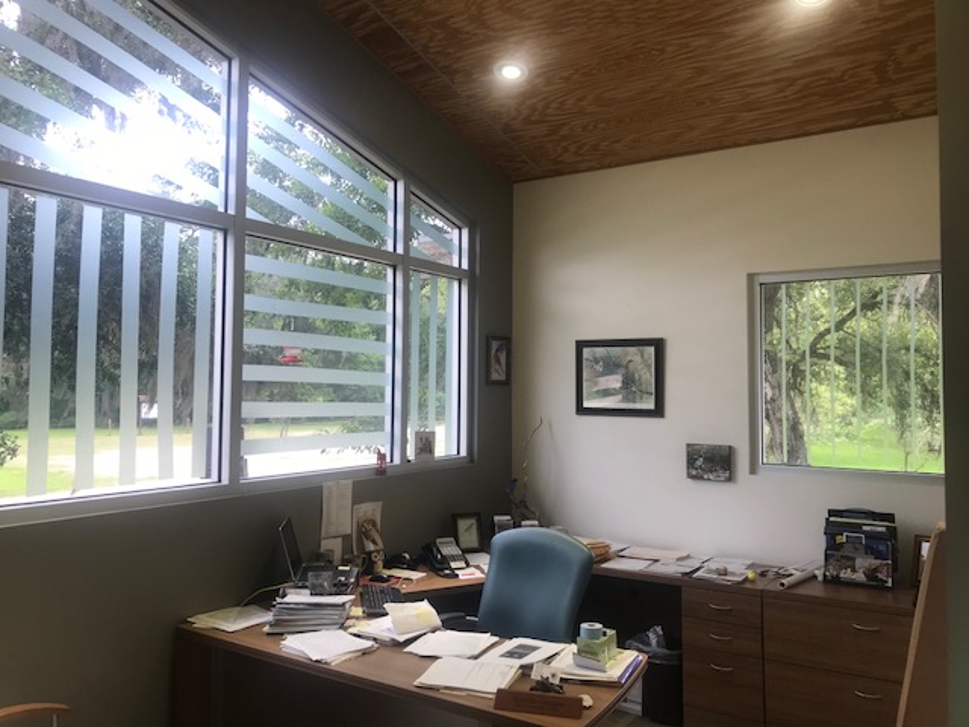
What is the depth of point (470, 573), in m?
3.540
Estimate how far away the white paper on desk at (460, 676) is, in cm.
216.4
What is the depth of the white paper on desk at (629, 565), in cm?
373.0
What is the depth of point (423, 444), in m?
4.059
